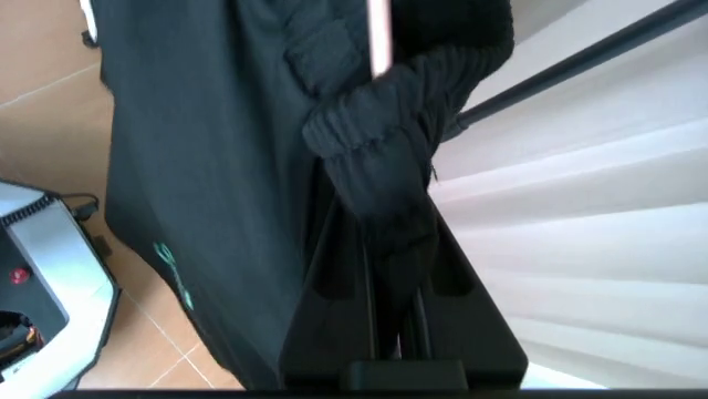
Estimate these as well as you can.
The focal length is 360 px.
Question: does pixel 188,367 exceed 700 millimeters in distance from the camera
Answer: Yes.

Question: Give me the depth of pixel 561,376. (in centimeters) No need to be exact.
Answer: 111 centimeters.

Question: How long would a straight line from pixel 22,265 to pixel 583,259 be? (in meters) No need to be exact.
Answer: 1.22 meters.

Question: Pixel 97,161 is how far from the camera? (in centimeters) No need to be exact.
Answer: 97 centimeters.

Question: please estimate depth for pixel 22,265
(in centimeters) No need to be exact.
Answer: 77 centimeters.

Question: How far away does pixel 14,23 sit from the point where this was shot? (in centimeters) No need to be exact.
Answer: 94 centimeters.

